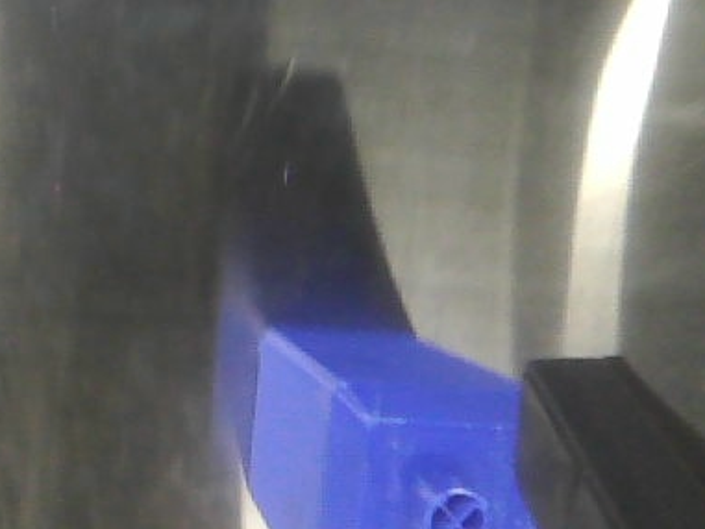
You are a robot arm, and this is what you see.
Is the shorter blue block at (396, 478) nearer the camera than the spot at (624, 372) is? Return JSON.
Answer: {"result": false}
how far away is the spot at (635, 108) from the camera in this shot
Use centimeters. Return JSON.
Answer: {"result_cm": 26.5}
Can you tell how far the spot at (691, 21) is from the camera, in centimeters? Return JSON.
Answer: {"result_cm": 27.0}
So how far away from us is the spot at (89, 376) in this picture, in centimeters? Return JSON.
Answer: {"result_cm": 22.6}
Could you estimate how far the spot at (689, 97) is from the camera, in centimeters? Return JSON.
Answer: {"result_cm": 27.0}
Need depth of the spot at (541, 270) from the camera. Use centimeters. Return JSON.
Answer: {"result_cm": 25.8}
The spot at (624, 372) to the shorter blue block at (396, 478), how far, in centimeters? Return JSON.
Answer: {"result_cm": 6.7}
